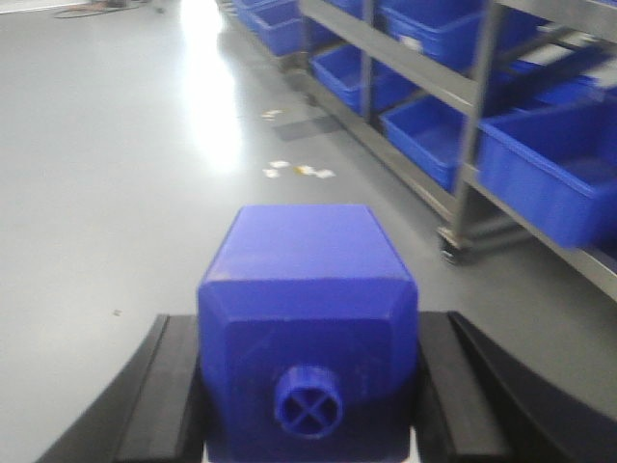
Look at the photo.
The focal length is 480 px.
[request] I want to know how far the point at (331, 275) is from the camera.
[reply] Estimated at 10 cm.
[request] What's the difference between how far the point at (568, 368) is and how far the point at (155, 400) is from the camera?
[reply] 112 cm farther.
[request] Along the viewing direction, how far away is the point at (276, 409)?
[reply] About 9 cm.
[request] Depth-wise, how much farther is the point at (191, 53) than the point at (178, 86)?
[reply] The point at (191, 53) is farther by 43 cm.
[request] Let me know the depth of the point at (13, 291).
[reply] 150 cm.
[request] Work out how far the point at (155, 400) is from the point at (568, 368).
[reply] About 136 cm.
